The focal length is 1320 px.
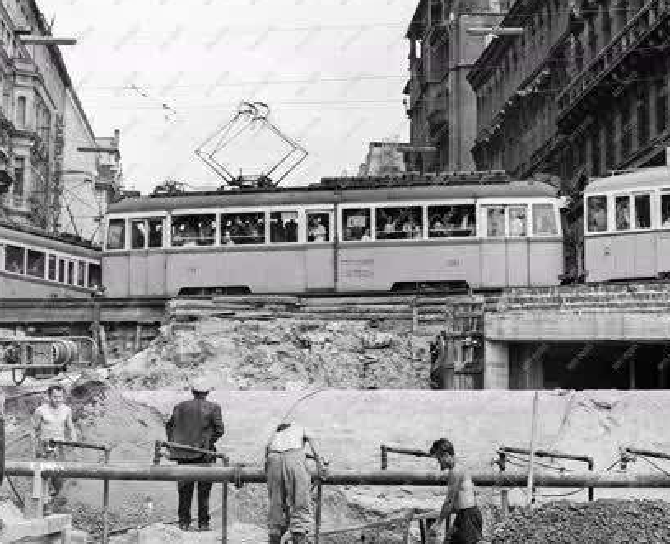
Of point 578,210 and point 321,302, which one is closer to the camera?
point 321,302

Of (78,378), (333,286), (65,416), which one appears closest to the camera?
(65,416)

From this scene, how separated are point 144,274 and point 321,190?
5.06 meters

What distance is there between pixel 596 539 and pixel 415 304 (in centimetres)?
1715

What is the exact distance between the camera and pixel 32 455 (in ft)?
57.8

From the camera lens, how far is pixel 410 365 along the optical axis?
91.4 feet

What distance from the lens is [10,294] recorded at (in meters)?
37.0

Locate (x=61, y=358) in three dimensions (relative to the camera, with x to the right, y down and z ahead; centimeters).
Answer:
(-519, 164, 2544)

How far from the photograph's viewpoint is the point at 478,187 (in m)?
30.3

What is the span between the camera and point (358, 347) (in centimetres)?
2806

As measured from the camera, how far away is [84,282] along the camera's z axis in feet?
138

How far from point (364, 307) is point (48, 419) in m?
13.4

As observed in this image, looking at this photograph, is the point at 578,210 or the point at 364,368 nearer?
the point at 364,368

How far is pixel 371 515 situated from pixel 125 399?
17.3 feet

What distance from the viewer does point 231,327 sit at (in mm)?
28032

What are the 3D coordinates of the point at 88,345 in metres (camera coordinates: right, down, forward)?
(-5.98, 1.77, 32.41)

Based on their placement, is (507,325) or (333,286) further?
(333,286)

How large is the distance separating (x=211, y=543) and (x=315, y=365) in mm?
13032

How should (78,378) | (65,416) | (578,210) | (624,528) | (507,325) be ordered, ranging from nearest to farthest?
(624,528) < (65,416) < (78,378) < (507,325) < (578,210)

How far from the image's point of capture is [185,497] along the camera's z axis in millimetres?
14909

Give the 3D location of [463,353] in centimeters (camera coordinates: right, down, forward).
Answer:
(258, 164, 2663)

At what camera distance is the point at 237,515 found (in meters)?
17.2

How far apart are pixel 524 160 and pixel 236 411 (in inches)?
1866
